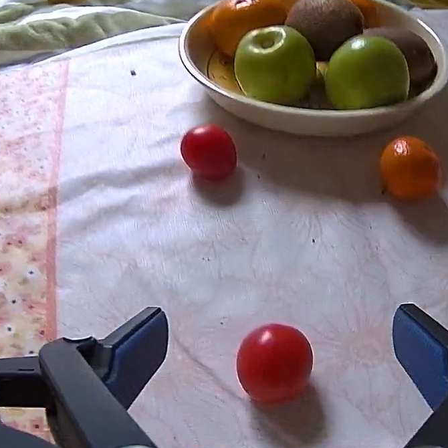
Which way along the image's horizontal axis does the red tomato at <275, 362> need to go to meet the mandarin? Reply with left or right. Right.
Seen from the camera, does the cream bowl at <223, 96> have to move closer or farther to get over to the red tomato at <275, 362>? Closer.
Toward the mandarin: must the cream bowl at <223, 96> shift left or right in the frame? Right.
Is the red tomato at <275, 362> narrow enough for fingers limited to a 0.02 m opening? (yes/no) No.
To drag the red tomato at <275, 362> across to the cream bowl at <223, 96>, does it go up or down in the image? Up.
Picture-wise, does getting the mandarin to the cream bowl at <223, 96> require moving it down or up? Up.
